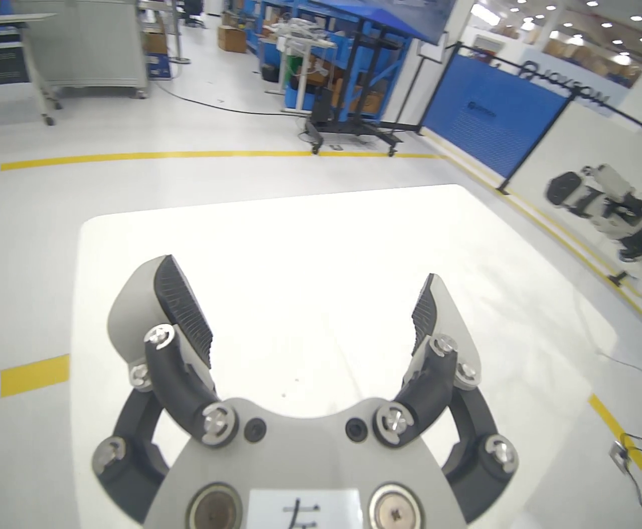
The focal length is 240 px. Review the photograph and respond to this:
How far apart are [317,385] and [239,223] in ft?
0.961

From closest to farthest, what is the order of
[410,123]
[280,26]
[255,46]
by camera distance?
[280,26]
[410,123]
[255,46]

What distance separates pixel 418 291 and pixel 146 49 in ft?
11.494

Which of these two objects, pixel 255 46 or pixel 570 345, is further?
pixel 255 46

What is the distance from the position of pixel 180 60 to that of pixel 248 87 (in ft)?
3.593

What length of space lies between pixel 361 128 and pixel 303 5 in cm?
161.6

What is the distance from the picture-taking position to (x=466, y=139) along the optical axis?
3.041 m

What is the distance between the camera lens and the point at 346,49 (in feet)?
7.712

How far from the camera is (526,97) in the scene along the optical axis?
236.5cm

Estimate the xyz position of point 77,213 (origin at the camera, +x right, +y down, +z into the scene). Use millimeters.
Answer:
(-1233, -275, 1191)

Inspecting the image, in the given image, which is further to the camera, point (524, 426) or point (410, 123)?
point (410, 123)

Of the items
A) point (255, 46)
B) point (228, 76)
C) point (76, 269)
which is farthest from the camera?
point (255, 46)

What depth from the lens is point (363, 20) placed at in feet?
5.749

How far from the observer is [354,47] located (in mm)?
1915

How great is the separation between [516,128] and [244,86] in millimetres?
3277

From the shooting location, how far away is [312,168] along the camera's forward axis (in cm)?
205.2

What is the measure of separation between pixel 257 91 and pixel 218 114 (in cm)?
98.6

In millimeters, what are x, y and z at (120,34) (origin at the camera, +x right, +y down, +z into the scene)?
(-1592, -1923, 1766)

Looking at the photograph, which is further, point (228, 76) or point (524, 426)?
point (228, 76)

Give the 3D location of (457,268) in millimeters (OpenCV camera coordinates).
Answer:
(307, 7, 499)

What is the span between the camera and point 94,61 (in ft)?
5.941

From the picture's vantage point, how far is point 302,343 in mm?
319

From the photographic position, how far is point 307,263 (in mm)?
408
